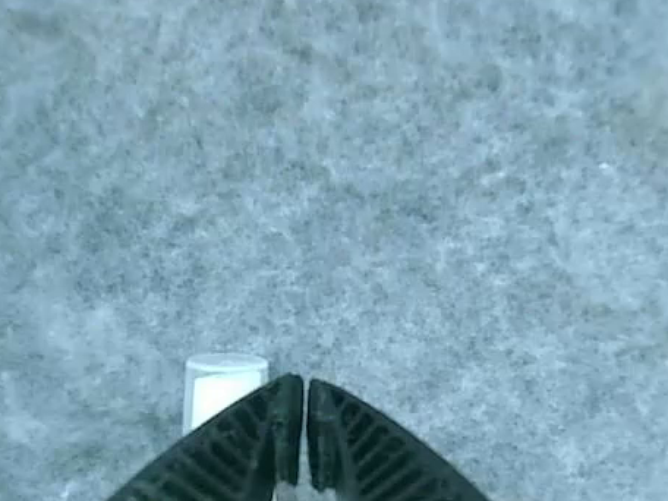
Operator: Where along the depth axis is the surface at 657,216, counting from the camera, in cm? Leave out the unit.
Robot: 13.3
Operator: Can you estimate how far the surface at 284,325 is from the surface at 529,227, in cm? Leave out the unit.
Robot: 5.6
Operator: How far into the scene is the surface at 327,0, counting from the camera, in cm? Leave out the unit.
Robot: 13.8
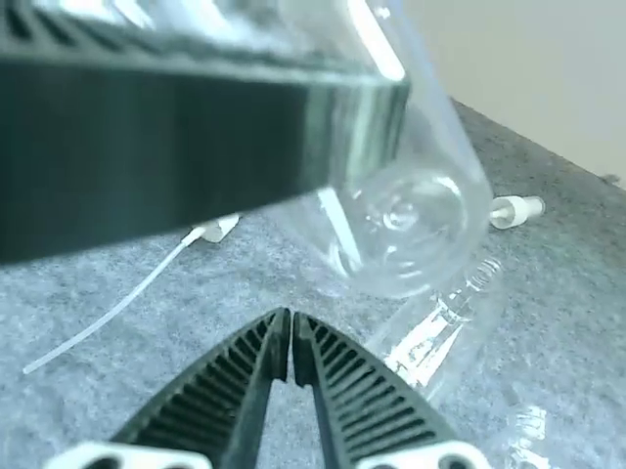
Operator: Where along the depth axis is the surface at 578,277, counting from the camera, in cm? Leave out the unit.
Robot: 30.5
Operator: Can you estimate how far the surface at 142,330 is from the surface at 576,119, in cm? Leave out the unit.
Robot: 39.0
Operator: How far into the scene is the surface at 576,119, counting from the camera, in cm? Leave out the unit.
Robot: 39.3
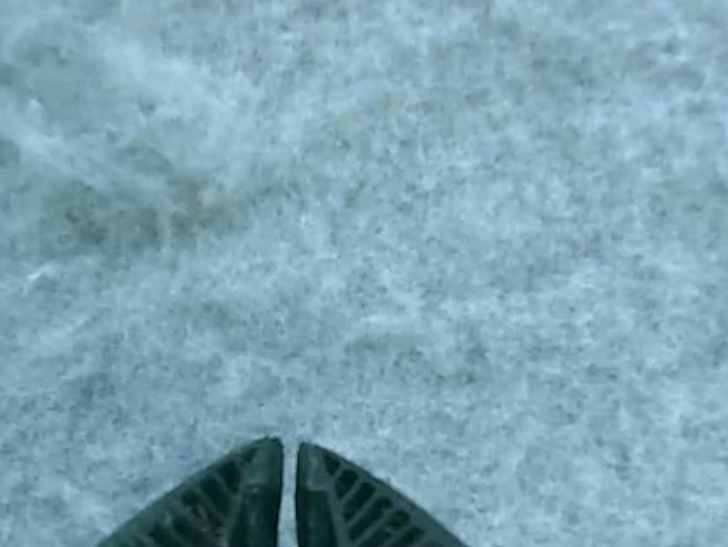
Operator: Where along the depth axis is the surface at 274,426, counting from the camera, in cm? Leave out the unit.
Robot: 13.4
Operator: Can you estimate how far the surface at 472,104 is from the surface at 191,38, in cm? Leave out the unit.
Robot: 5.4
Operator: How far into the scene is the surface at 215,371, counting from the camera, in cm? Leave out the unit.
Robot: 13.6
